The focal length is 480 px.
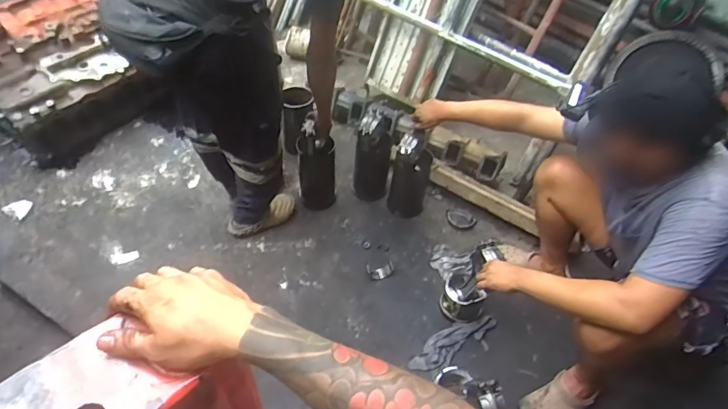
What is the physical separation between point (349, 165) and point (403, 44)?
0.59 metres

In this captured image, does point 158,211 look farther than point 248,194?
Yes

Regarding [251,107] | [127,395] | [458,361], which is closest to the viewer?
[127,395]

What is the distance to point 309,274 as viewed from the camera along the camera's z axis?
1638mm

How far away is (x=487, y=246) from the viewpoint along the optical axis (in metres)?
1.31

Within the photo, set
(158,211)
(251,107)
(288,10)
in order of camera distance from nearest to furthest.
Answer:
(251,107) → (158,211) → (288,10)

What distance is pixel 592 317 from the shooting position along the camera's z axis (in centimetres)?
103.0

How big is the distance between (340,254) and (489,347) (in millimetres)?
584

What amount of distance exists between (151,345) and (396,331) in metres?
1.19

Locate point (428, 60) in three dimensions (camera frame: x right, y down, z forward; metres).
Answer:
(0.276, -0.614, 2.038)

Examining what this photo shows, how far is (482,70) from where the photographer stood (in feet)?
7.22

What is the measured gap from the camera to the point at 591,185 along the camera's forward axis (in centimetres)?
122.5

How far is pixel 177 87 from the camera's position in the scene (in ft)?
4.23

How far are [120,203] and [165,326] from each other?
1.59 m

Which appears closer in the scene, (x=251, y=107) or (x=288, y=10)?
(x=251, y=107)

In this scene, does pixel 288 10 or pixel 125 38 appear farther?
pixel 288 10

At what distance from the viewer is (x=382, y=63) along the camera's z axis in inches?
85.33

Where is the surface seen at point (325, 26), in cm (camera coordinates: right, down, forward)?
(-10.6, -48.6, 130.5)

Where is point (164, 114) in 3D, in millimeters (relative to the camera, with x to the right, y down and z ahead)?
(-873, -393, 2085)

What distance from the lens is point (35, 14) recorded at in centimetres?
187.7

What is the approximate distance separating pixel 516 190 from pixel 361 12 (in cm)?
131.0

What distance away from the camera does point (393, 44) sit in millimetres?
2130

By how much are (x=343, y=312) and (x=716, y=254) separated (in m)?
1.02
